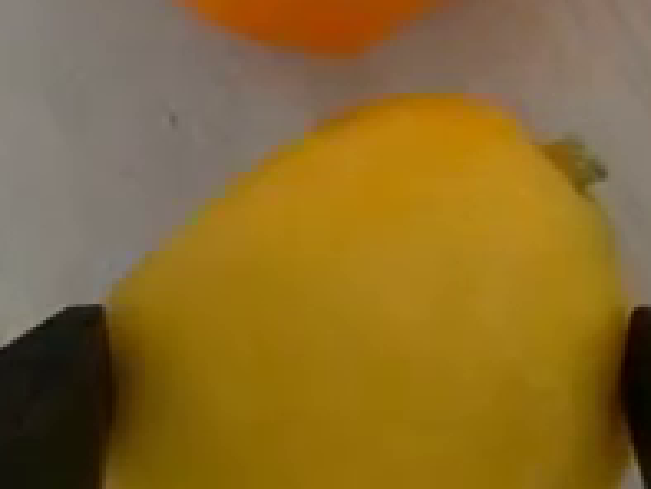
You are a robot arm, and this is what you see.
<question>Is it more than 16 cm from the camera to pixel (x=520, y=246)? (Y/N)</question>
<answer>N</answer>
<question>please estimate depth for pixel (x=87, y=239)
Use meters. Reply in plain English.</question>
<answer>In camera coordinates, pixel (x=87, y=239) has a depth of 0.131 m.</answer>
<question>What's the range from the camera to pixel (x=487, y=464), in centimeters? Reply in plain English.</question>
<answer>Pixel (x=487, y=464) appears at a camera distance of 10.3 cm.</answer>
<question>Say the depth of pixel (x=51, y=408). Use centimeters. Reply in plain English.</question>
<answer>Pixel (x=51, y=408) has a depth from the camera of 8.4 cm.</answer>
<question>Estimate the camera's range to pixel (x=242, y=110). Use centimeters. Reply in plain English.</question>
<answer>The depth of pixel (x=242, y=110) is 12.9 cm.</answer>
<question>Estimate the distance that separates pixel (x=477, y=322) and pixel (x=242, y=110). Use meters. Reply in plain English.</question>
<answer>The straight-line distance between pixel (x=477, y=322) and pixel (x=242, y=110) is 0.044 m.</answer>
